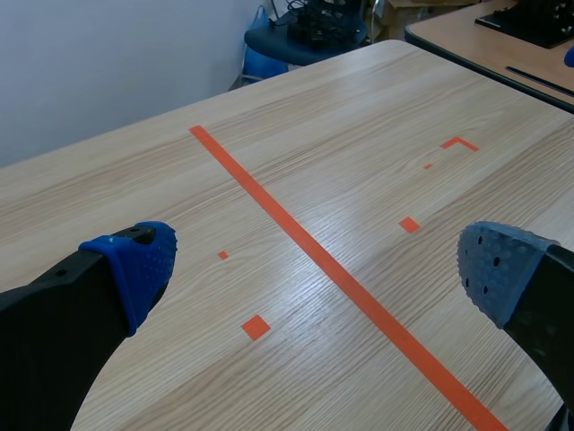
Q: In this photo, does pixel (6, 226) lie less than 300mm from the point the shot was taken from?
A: no
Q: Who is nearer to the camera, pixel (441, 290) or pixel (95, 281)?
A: pixel (95, 281)
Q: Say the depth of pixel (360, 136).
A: 527mm
